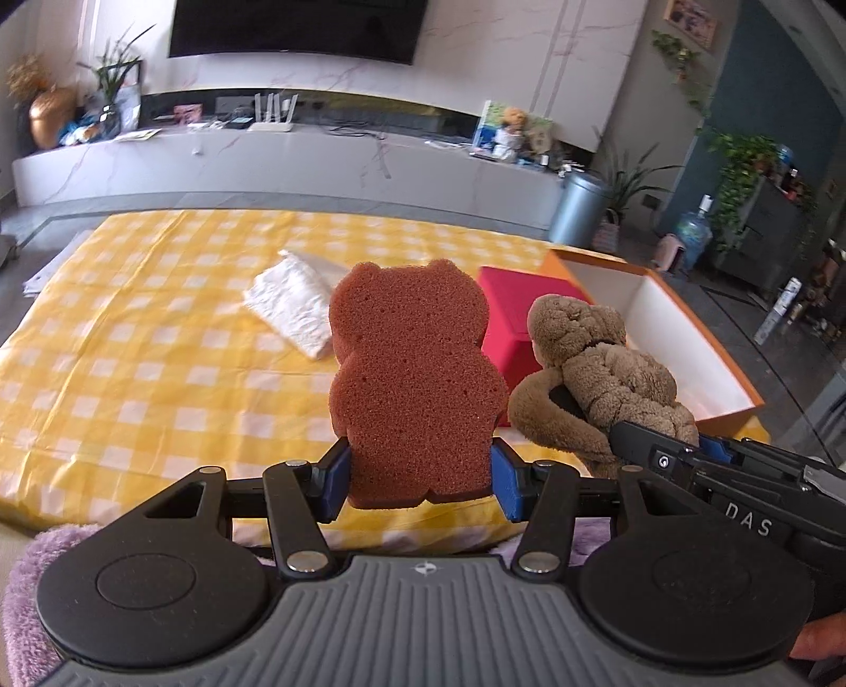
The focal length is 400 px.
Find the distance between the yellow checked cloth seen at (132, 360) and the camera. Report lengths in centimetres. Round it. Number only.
34

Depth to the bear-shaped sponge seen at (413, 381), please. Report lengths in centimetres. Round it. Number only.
15

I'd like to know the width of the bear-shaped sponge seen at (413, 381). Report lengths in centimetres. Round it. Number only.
7

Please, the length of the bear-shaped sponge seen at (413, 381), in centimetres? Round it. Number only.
9

